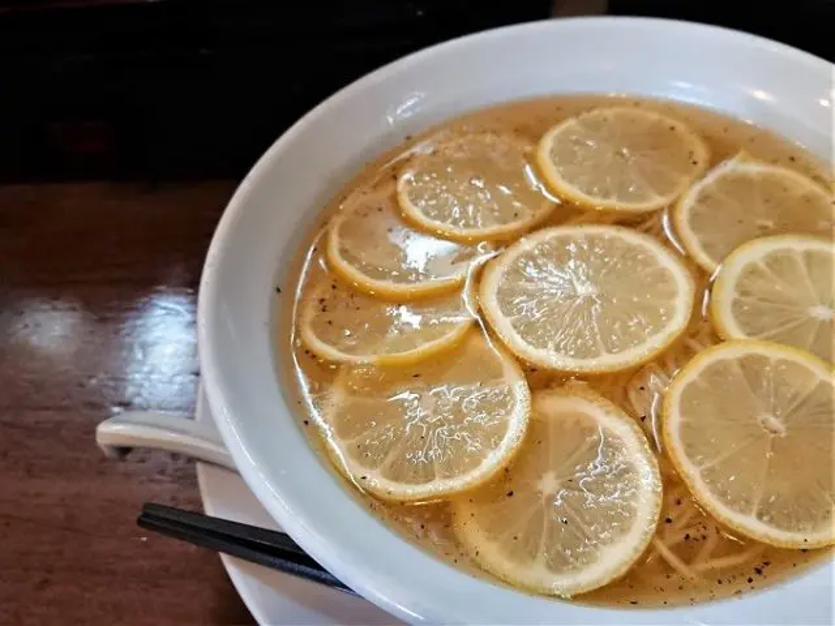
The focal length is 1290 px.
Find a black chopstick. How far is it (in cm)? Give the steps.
Location: (238, 543)
Opposite edges: (144, 511), (352, 592)
Span in pixels = sqrt((352 - 144)^2 + (592 - 511)^2) = 223 px
Physical span: about 6.1 cm
Depth = focal length * physical span / span in pixels = 1290 * 6.1 / 223 = 35.3 cm
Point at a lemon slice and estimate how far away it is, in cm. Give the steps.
Location: (586, 299)
Opposite edges: (479, 294), (693, 296)
Span in pixels = sqrt((693 - 479)^2 + (296 - 294)^2) = 214 px
Physical span: about 6.2 cm
Depth = focal length * physical span / span in pixels = 1290 * 6.2 / 214 = 37.4 cm
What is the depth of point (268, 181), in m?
0.386
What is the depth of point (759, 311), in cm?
36.7
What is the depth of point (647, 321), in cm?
36.8
